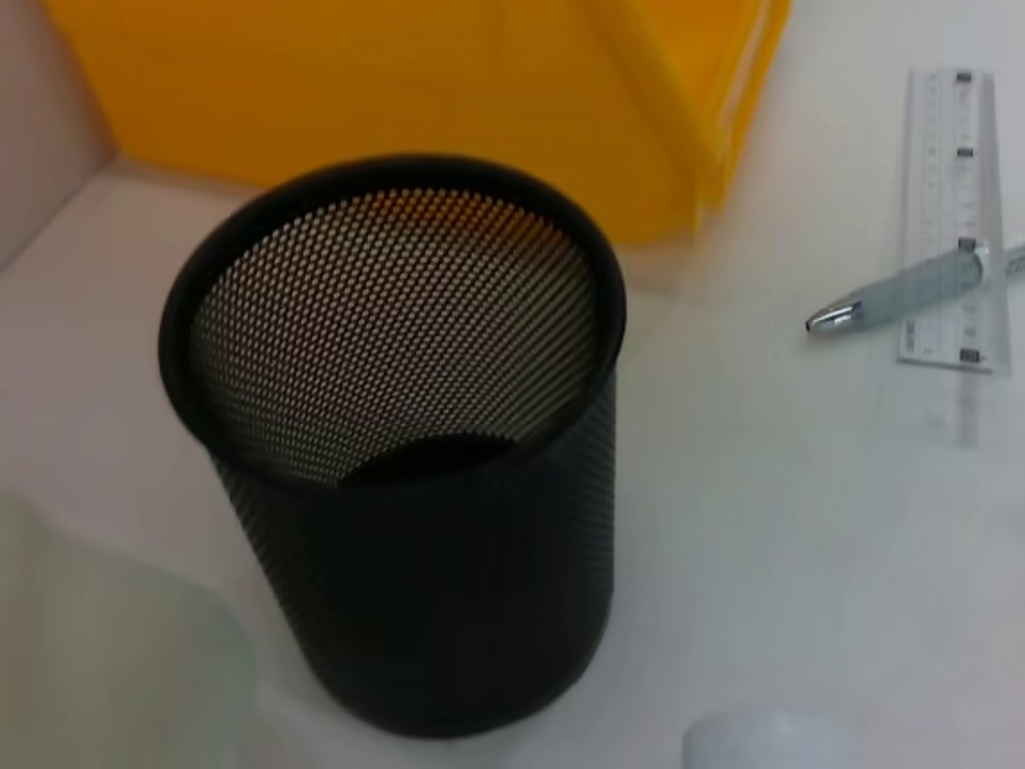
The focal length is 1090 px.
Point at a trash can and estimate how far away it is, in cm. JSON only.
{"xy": [440, 572], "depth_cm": 19.1}
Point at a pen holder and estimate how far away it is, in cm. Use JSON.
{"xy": [411, 446], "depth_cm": 28.5}
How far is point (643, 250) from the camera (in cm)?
34.9
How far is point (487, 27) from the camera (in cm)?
28.3
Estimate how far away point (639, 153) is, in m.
0.30
